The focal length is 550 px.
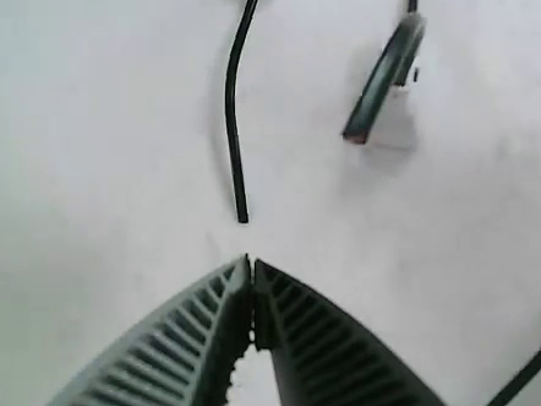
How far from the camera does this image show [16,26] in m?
0.324

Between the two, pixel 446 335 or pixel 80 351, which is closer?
pixel 446 335

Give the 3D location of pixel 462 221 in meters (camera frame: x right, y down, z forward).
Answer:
(0.091, 0.009, 0.260)

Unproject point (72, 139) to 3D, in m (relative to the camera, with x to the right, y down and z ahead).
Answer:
(-0.108, -0.035, 0.303)

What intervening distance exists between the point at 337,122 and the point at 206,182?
0.074m

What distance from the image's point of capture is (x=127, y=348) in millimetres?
97

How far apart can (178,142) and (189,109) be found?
19 mm

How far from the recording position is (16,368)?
28.4 centimetres

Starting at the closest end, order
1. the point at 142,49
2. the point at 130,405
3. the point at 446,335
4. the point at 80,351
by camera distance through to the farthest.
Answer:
1. the point at 130,405
2. the point at 446,335
3. the point at 80,351
4. the point at 142,49

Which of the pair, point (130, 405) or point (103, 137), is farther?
point (103, 137)

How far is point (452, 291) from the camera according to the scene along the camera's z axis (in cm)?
25.5

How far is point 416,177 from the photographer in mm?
268

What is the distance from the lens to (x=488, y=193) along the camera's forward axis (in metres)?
0.261

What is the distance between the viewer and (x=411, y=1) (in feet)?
0.923

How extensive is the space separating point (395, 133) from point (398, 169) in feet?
0.070

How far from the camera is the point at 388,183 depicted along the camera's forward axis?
0.269 m

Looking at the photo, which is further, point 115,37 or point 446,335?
point 115,37

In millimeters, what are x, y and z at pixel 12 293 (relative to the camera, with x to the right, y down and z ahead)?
(-132, 46, 292)

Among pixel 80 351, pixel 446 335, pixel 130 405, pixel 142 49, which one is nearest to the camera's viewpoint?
pixel 130 405

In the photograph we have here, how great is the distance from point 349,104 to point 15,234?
0.618 feet

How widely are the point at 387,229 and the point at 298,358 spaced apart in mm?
174

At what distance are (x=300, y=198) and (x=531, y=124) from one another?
0.386ft

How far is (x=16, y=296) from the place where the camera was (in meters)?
0.291
